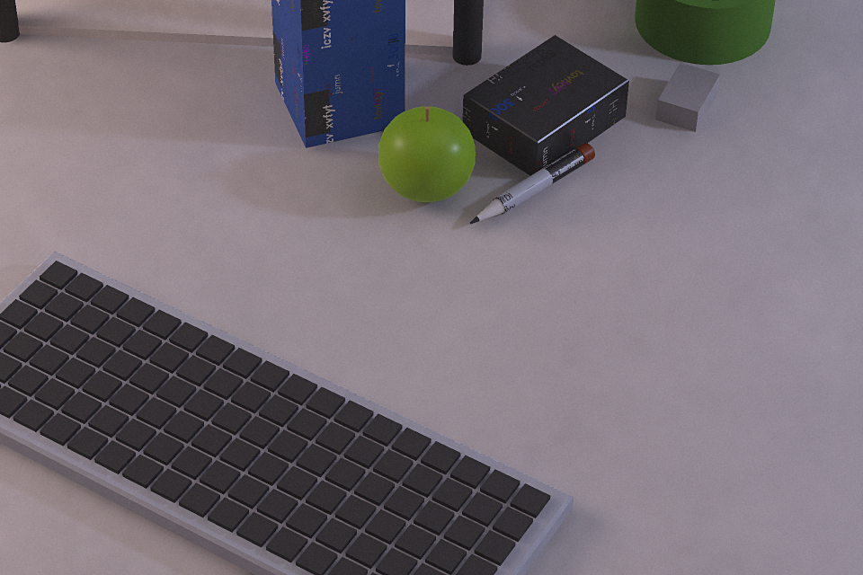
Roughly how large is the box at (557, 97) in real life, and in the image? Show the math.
Physical span ≈ 9.5 cm
Edge pixels: (484, 145), (605, 66)
Span in the image = √((605 − 484)² + (145 − 66)²) = 145 px
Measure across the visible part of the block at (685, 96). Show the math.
Physical span ≈ 3.1 cm
Edge pixels: (665, 90), (710, 104)
Span in the image = √((710 − 665)² + (104 − 90)²) = 47 px
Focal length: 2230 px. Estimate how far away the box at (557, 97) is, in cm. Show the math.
Depth = focal length × physical span / span in the image = 2230 × 9.5 / 145 = 146.1 cm
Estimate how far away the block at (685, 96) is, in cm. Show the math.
Depth = focal length × physical span / span in the image = 2230 × 3.1 / 47 = 147.1 cm
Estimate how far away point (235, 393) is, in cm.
126.6
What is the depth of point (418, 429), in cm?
124.9
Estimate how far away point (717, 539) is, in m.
1.214
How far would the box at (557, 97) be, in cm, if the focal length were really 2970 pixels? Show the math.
Depth = focal length × physical span / span in the image = 2970 × 9.5 / 145 = 194.6 cm
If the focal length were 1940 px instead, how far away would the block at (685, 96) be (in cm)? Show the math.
Depth = focal length × physical span / span in the image = 1940 × 3.1 / 47 = 128.0 cm
